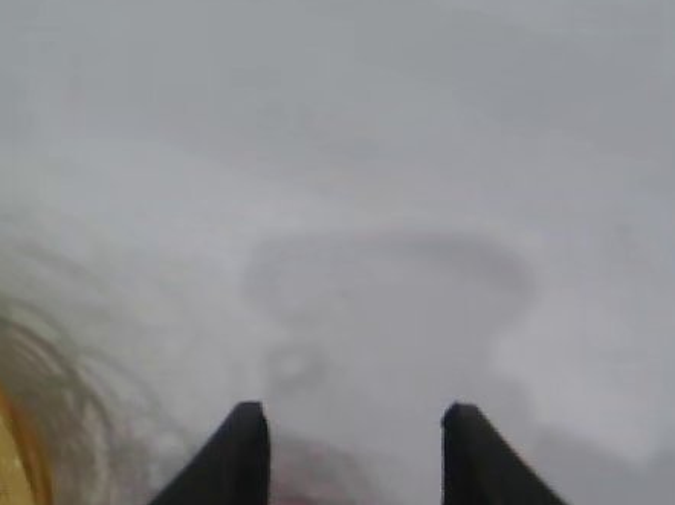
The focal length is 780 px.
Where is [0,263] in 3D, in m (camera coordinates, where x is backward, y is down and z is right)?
(-0.253, 0.003, -0.106)

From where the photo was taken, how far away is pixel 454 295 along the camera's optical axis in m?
0.24

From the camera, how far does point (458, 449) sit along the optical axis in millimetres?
105

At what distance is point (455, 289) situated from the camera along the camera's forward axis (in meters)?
0.24

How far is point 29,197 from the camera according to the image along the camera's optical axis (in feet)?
0.84

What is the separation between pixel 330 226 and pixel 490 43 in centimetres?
7.9

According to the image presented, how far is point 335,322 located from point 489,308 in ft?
0.15

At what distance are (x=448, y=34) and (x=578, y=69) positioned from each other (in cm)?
4.3

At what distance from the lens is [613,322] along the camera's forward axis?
23.2 cm

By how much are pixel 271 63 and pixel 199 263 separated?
7.0 centimetres

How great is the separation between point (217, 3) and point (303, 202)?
0.07 m

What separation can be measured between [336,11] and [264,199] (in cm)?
6.8

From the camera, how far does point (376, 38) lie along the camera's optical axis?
257 millimetres

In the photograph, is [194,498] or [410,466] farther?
[410,466]

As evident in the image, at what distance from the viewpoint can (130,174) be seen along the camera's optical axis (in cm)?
25.5

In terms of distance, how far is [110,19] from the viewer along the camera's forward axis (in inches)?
10.44

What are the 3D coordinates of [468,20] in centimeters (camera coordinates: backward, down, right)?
(-25.6, -7.6, 4.3)

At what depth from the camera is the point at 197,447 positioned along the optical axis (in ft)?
0.77

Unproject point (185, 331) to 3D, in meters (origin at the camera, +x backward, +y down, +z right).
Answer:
(-0.244, 0.025, -0.047)

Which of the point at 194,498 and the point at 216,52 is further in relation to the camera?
the point at 216,52
